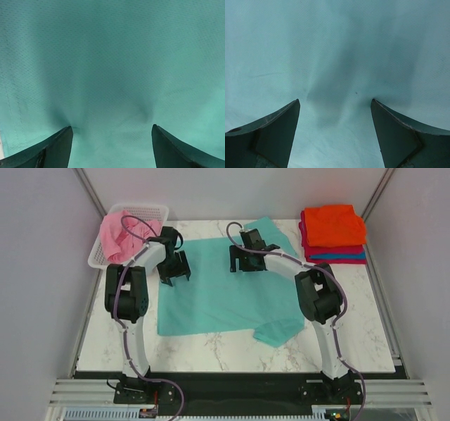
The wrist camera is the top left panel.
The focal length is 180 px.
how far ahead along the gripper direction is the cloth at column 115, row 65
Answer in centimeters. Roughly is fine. 2
